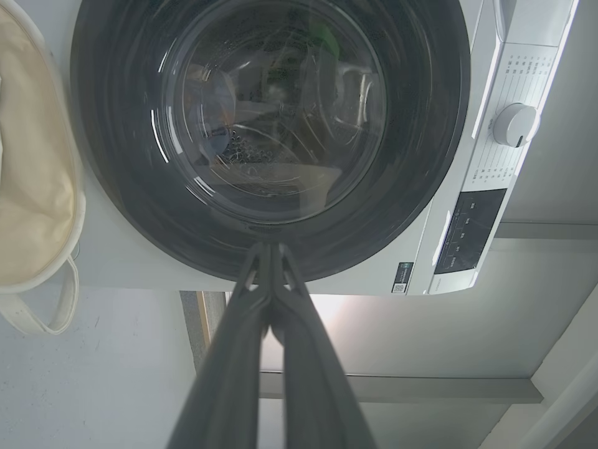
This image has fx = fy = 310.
Looking through the camera, the point at (266, 201) is about 48.3 centimetres away.
The distance between the camera and the point at (144, 299) comes out to 106.8 centimetres.
The point at (173, 33) sits 36.1 centimetres from the camera.
Relative to the camera, the point at (174, 346) sits at a depth of 138.0 centimetres.
The estimated depth of the point at (384, 46) from the camera is 37.0 centimetres.
The point at (167, 146) appears at a camera distance of 43.1 centimetres.
